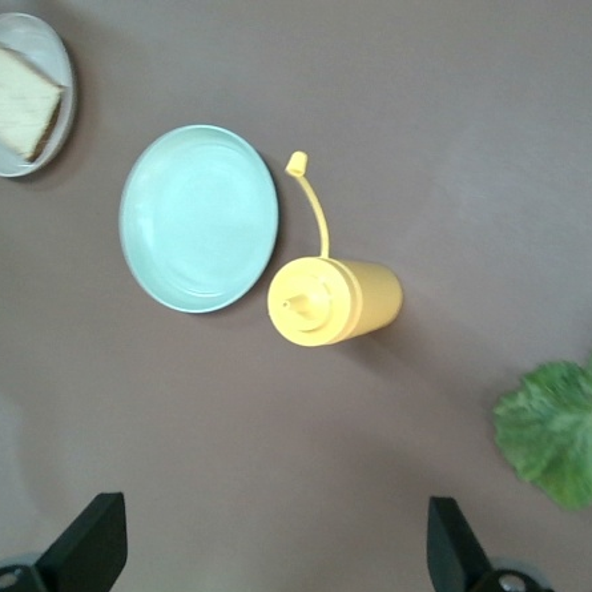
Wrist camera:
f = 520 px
How far would the fingers have to move in a straight line to touch the green lettuce leaf in mm? Return JSON.
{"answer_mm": 347}
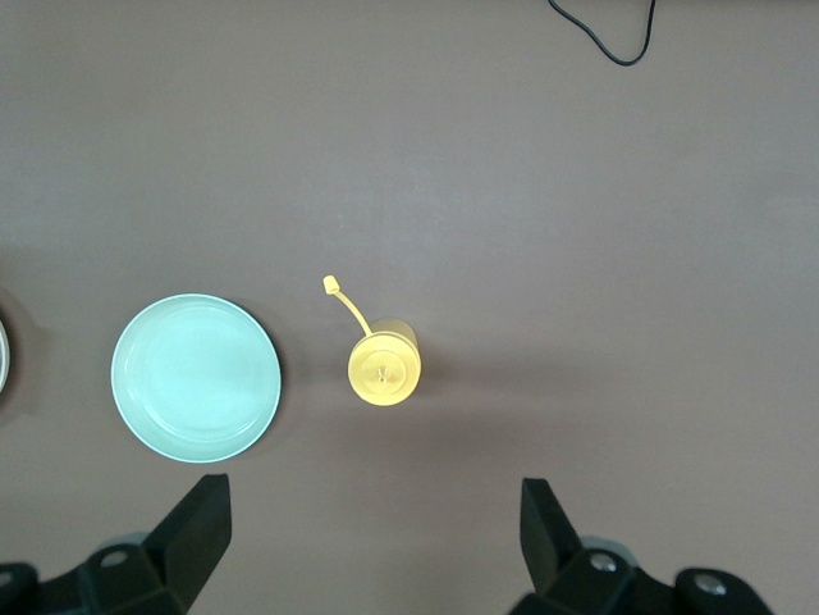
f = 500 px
How far would the fingers have to move in a straight line to touch the yellow bottle in mm? Return JSON.
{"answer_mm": 253}
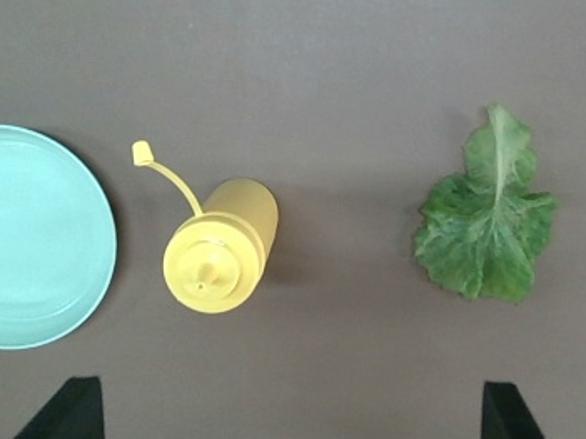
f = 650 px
How far would the fingers have to move in a straight line to touch the yellow squeeze bottle in mm? Return JSON.
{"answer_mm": 243}
